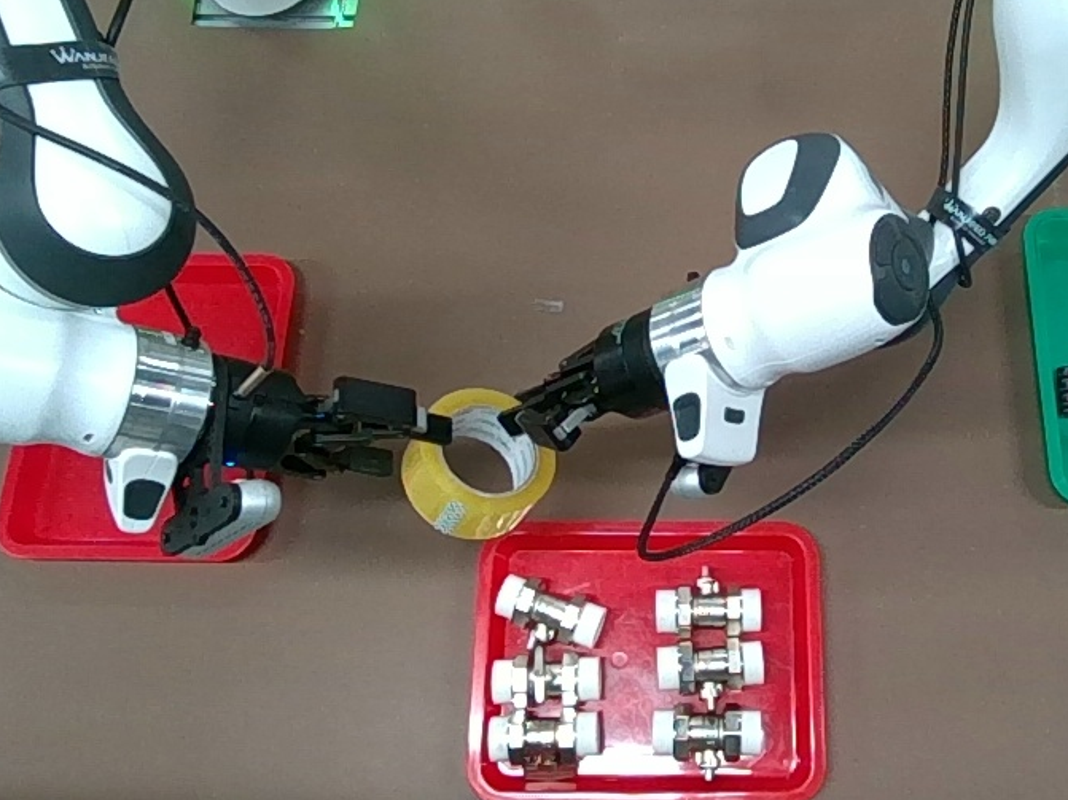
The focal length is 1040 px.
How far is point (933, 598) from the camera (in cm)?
104.5
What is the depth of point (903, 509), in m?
1.076
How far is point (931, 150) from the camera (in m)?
1.207
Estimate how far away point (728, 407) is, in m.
0.705
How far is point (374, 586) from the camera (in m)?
1.048
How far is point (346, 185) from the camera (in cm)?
119.8
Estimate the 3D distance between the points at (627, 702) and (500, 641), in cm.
13.8
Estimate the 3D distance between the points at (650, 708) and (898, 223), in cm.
57.7
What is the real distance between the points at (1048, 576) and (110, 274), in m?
0.875
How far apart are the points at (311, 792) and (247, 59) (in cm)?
84.3
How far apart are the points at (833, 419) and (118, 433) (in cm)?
68.8
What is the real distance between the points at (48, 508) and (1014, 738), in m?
1.000
